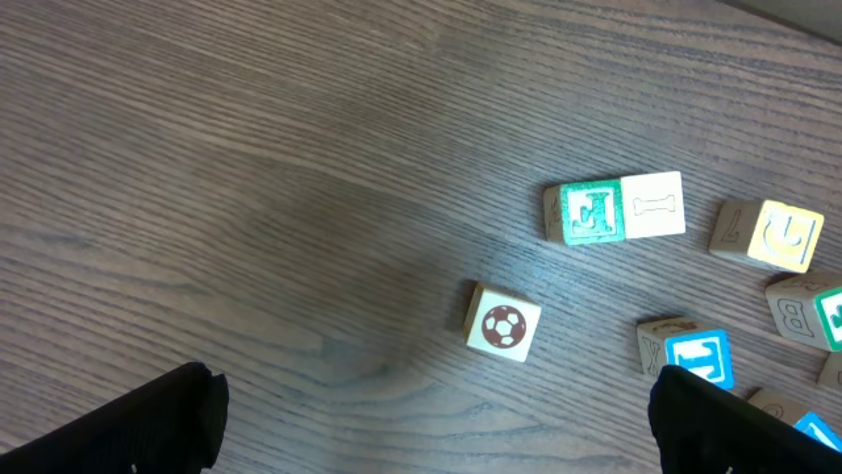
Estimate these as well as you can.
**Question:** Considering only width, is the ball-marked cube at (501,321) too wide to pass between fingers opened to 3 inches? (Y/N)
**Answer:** N

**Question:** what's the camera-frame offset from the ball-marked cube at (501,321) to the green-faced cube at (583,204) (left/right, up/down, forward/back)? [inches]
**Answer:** right by 1.6 inches, up by 2.3 inches, back by 0.1 inches

